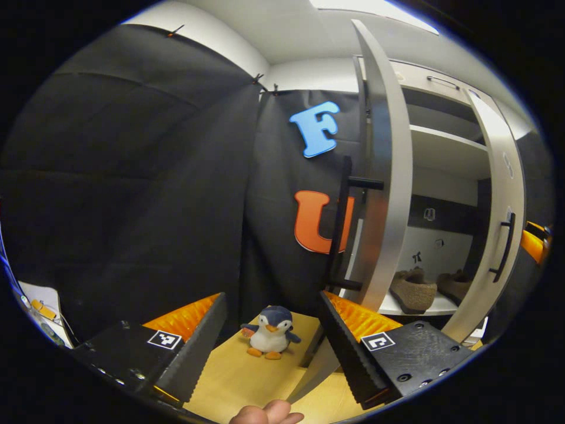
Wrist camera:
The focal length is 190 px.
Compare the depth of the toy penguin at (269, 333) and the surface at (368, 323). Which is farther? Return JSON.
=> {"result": "toy penguin at (269, 333)"}
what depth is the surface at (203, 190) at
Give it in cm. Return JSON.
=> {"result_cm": 64.3}
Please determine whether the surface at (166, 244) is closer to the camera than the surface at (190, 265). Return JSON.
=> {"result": true}
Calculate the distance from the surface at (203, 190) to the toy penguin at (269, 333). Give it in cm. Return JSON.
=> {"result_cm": 58.6}
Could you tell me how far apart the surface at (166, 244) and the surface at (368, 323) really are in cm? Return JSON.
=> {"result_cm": 60.3}
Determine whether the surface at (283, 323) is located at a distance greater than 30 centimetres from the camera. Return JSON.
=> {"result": true}
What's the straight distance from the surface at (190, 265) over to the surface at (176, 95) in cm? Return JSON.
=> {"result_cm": 70.1}
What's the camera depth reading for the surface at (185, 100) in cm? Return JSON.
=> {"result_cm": 49.6}
